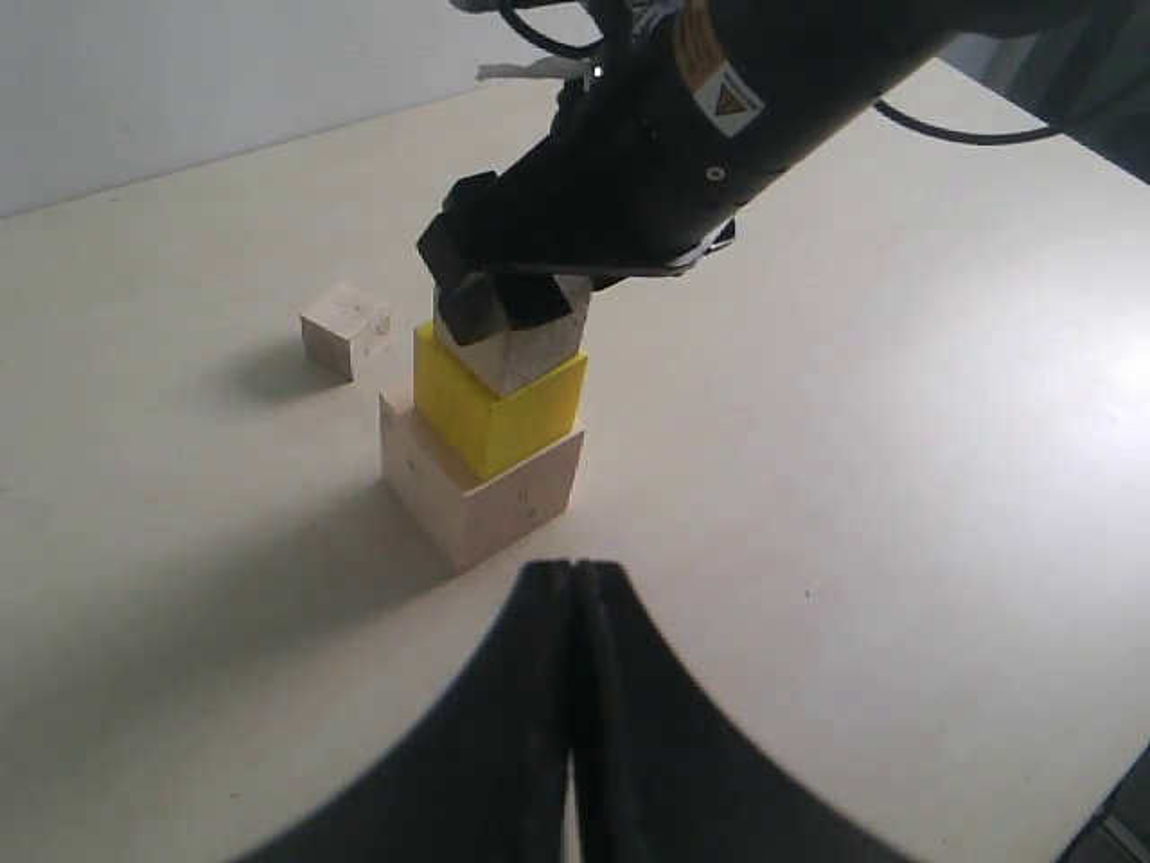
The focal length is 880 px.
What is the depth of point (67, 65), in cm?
58.6
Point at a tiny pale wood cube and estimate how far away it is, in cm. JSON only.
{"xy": [345, 324], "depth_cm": 55.0}
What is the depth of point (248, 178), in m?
0.691
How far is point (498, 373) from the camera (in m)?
0.384
